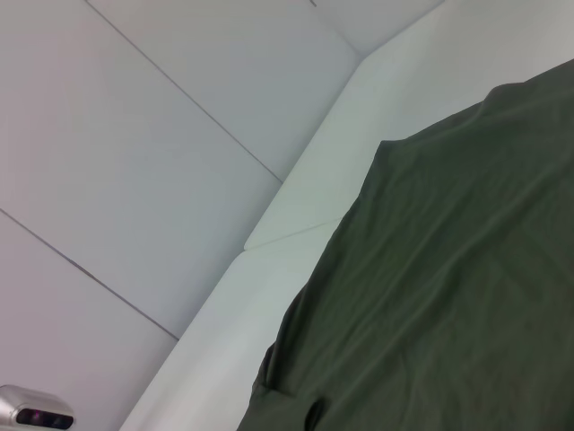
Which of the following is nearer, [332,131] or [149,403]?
[149,403]

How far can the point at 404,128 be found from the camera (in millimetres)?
798

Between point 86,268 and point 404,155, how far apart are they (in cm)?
58.9

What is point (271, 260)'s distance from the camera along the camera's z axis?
2.866 feet

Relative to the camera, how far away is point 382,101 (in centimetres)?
97.2

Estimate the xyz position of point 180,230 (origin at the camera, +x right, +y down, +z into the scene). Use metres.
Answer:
(-0.214, 0.022, 1.047)

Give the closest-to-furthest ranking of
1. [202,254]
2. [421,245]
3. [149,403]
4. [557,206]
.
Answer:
[557,206] → [421,245] → [149,403] → [202,254]

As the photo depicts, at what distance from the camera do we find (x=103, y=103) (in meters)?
1.003

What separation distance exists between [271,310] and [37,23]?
663 millimetres

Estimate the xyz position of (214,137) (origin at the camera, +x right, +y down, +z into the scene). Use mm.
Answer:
(-157, -165, 1106)

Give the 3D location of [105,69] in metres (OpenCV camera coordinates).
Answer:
(-0.344, -0.275, 1.010)

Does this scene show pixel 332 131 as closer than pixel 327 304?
No

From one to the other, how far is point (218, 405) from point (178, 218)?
18.21 inches

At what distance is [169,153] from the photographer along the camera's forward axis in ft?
3.459

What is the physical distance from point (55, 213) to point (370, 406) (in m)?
0.707

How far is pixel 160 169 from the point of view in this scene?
1043 mm

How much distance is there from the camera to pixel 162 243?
102.7 cm

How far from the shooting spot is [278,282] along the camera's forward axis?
78.5cm

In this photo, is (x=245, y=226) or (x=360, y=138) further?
(x=245, y=226)

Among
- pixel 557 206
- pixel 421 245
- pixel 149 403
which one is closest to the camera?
pixel 557 206

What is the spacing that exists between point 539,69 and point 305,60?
0.705 metres

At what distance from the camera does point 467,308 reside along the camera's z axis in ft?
1.403

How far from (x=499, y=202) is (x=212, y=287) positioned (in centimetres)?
68.0
